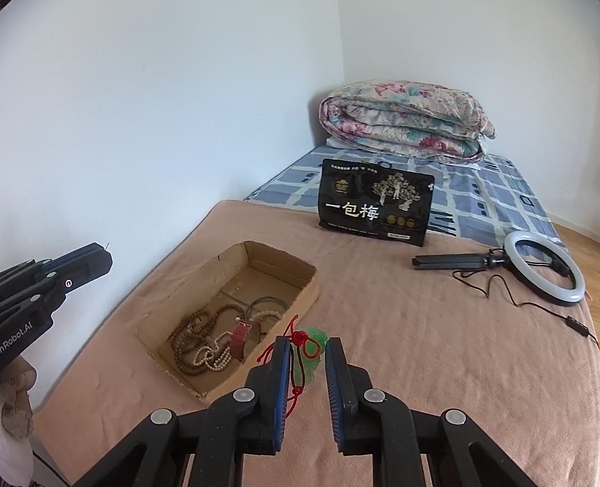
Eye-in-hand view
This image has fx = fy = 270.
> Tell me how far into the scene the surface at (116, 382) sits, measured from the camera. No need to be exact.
It's about 321mm away.
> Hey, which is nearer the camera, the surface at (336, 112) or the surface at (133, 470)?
The surface at (133, 470) sits closer.
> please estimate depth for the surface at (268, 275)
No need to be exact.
Around 492mm.
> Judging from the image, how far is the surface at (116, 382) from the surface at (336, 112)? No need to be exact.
About 1165mm.
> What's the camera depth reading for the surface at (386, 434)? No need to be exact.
Depth: 57mm.
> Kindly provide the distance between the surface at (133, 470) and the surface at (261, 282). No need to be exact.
That's roughly 437mm.
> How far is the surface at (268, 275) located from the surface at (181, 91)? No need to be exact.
474mm
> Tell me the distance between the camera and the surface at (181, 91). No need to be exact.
That's 514mm.
